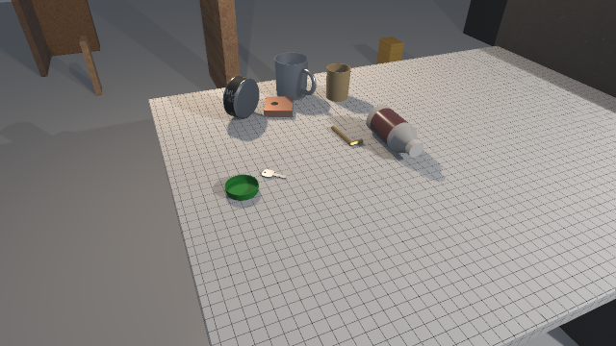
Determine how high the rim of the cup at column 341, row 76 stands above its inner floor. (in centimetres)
7 cm
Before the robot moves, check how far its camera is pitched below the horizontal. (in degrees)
37°
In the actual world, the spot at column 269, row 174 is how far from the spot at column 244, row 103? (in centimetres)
21 cm
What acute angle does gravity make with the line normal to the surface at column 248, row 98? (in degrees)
90°
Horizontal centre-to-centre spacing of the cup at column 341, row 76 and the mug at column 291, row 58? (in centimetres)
11 cm
